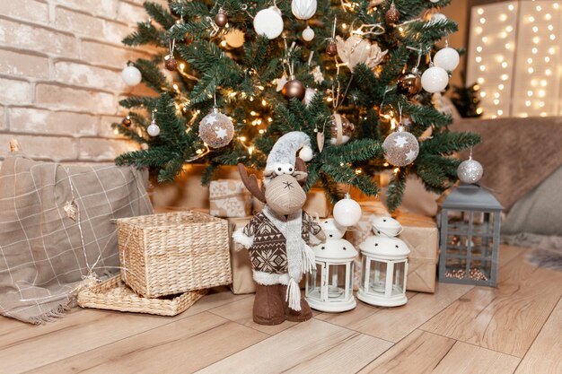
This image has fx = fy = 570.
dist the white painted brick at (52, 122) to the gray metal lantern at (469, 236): 1.22 m
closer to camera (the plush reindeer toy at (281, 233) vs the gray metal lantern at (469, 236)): the plush reindeer toy
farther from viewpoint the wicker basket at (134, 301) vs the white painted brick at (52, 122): the white painted brick
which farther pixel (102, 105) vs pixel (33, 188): pixel (102, 105)
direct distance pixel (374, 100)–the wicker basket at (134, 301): 0.78 m
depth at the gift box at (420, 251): 1.49 m
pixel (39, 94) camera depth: 1.63 m
